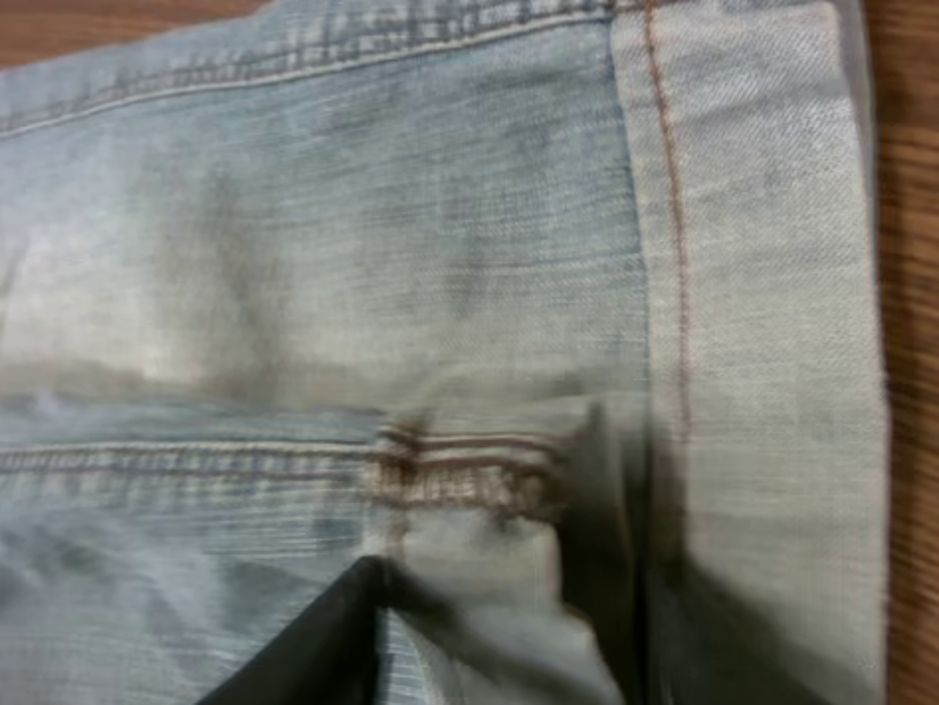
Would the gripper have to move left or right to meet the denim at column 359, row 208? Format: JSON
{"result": "left"}
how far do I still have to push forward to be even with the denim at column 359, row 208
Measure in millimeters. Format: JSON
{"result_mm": 65}
